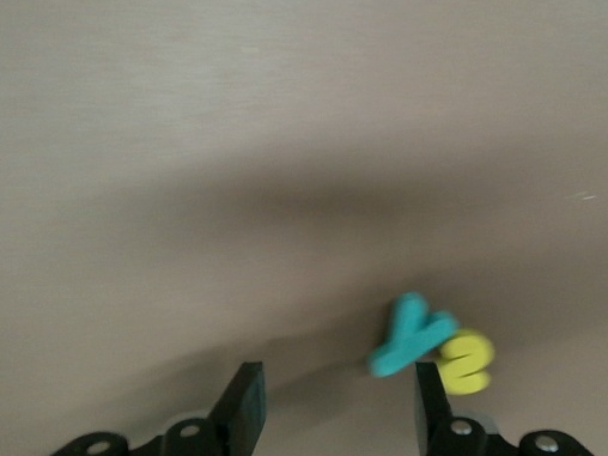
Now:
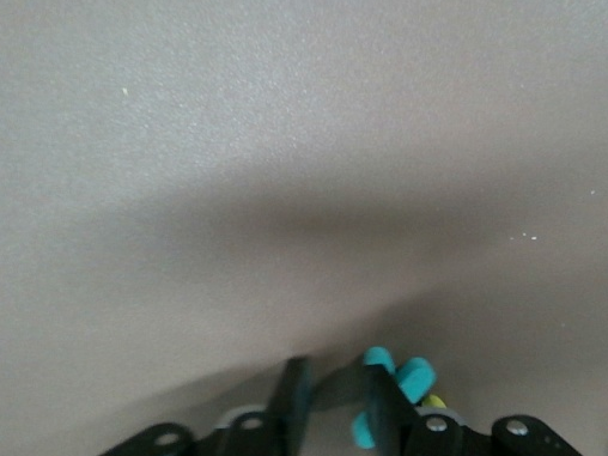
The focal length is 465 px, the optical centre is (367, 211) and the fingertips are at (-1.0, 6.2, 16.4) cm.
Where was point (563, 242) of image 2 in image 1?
[599, 207]
